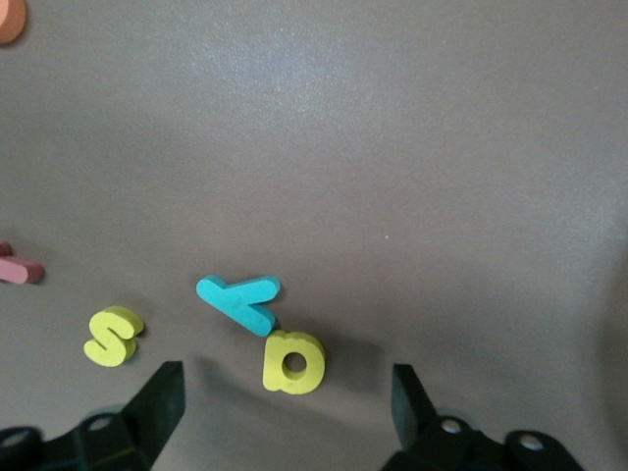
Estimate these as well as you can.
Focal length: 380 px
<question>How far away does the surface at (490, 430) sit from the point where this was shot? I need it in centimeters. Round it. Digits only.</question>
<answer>16</answer>
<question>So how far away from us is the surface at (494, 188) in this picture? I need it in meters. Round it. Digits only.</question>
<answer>0.15</answer>
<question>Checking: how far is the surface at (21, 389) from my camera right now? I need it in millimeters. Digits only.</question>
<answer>176</answer>
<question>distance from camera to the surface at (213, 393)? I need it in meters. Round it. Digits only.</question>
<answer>0.17</answer>
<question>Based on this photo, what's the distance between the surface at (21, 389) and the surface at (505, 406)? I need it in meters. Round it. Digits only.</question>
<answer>0.22</answer>
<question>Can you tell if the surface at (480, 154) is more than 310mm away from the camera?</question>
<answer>no</answer>
